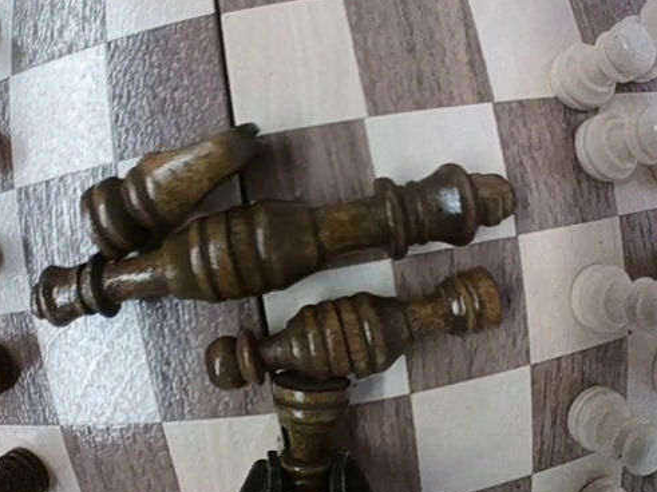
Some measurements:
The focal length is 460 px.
Can you tell how far the spot at (x=328, y=72) is from the camera?
Answer: 0.095 m.
how far between the spot at (x=614, y=444) and the spot at (x=97, y=4)
Answer: 0.160 m.
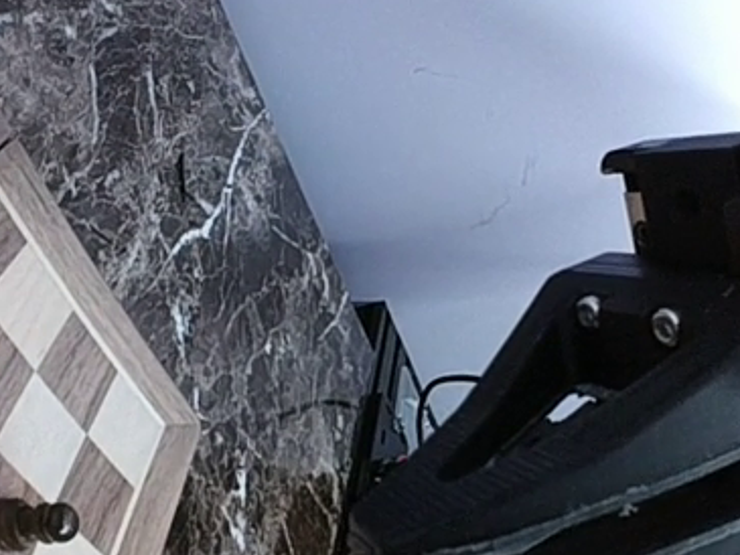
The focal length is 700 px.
Can you tell how far the spot at (x=224, y=349) is from the camera?
Answer: 0.366 m.
how far between the spot at (x=142, y=223) and the spot at (x=317, y=393)
Answer: 0.200 m.
